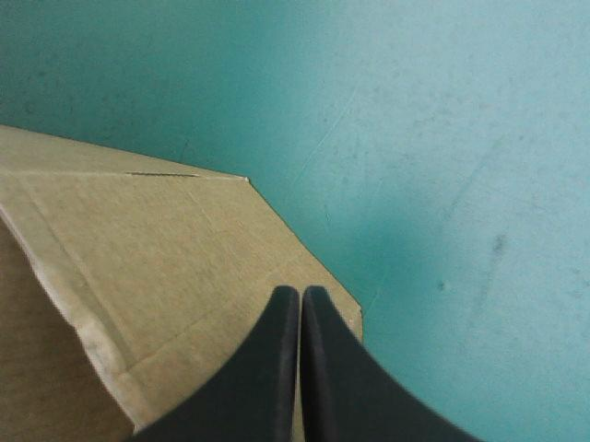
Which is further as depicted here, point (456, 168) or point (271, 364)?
point (456, 168)

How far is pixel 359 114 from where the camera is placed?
0.266 metres

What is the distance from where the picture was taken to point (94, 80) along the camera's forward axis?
30.4cm

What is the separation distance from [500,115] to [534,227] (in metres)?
0.063

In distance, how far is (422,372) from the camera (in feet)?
0.838

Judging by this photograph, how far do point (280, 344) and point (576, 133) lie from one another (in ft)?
0.736

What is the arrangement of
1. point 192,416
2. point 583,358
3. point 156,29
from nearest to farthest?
1. point 192,416
2. point 583,358
3. point 156,29

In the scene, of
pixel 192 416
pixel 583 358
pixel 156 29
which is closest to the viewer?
pixel 192 416

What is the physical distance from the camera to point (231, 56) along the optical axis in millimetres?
284

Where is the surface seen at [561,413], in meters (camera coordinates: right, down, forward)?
(0.141, 0.113, 0.241)

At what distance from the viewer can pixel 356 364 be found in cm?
8.2

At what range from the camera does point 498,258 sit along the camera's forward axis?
0.248m

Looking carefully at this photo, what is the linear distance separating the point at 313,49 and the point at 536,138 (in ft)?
0.437

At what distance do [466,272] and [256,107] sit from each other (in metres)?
0.155

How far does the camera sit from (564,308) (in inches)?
9.51

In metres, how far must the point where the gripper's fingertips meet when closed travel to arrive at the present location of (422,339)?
0.158

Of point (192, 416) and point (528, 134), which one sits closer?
point (192, 416)

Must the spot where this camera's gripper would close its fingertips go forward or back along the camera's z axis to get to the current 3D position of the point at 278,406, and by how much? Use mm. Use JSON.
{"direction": "back", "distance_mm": 55}

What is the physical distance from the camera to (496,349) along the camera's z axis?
0.248 metres

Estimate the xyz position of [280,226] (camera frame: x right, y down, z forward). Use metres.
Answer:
(-0.008, 0.015, 0.264)

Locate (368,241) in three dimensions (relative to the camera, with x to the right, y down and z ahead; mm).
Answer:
(43, 24, 263)

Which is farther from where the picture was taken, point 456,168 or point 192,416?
point 456,168

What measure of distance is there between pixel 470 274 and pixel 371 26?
152 mm

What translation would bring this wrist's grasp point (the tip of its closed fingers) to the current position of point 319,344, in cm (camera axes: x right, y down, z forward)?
(0.4, -0.4, -3.4)

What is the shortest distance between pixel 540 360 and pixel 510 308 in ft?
0.100

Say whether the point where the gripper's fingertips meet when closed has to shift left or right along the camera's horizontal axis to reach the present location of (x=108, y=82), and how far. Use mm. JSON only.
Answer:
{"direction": "left", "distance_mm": 123}

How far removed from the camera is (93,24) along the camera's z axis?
0.305 meters
